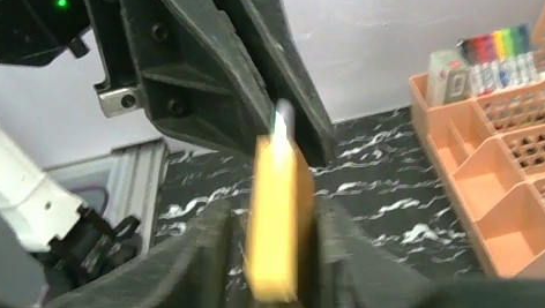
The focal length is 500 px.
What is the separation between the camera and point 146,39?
187 mm

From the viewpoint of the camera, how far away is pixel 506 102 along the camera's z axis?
66.4 cm

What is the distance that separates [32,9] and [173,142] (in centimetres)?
62.2

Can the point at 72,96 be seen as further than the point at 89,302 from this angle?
Yes

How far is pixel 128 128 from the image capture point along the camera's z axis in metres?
0.879

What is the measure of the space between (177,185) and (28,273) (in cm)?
24.5

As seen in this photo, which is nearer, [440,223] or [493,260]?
[493,260]

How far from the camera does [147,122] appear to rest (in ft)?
2.868

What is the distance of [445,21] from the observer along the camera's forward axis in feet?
2.540

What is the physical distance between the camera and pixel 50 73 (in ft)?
2.601

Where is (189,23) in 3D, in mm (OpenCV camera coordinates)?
(-26, -41, 159)

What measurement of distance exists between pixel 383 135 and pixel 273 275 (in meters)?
0.690

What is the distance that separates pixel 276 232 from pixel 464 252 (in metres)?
0.537

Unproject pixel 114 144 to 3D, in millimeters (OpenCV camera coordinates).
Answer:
(-276, -16, 898)

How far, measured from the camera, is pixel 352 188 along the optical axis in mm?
708

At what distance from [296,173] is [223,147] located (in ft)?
0.198

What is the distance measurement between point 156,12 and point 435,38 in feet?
2.280

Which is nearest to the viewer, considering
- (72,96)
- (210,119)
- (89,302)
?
(89,302)

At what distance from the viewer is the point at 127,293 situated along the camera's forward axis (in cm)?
7.9

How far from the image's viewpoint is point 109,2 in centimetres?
19.1

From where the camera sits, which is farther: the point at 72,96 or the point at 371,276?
the point at 72,96

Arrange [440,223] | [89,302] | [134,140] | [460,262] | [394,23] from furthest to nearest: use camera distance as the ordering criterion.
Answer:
[134,140]
[394,23]
[440,223]
[460,262]
[89,302]

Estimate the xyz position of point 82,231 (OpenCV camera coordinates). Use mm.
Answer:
(-213, 87, 575)
